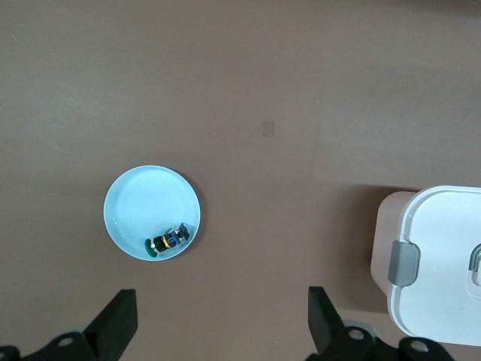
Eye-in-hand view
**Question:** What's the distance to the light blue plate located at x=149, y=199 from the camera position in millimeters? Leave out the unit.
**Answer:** 569

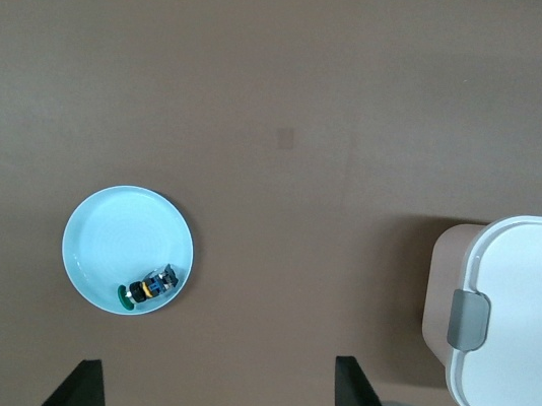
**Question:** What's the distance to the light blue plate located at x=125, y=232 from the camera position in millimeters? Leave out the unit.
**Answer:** 568

